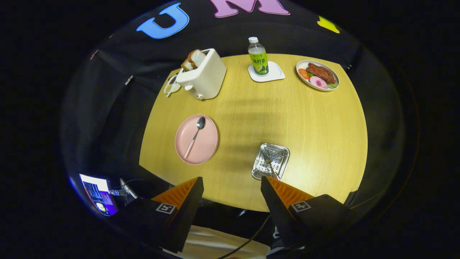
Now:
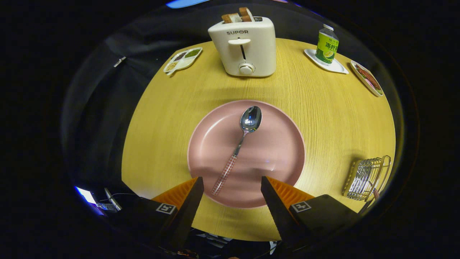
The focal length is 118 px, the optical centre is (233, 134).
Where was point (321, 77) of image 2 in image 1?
[251, 90]
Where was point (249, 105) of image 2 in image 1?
[201, 116]
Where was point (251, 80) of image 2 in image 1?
[206, 101]
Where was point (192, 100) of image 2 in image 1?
[179, 114]
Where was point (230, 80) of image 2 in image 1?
[196, 101]
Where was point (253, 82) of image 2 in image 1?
[207, 102]
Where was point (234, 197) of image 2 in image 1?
[191, 160]
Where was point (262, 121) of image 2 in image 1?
[205, 124]
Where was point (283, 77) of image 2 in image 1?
[223, 96]
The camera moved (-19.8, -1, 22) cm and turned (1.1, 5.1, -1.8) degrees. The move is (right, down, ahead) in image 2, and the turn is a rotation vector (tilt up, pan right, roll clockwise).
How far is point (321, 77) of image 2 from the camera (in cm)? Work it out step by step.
Same point in image 1: (251, 90)
Lens distortion: too large to triangulate
Depth ~ 21.2 cm
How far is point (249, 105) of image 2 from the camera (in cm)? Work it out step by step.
Same point in image 1: (201, 116)
Lens distortion: too large to triangulate
Depth ~ 21.7 cm
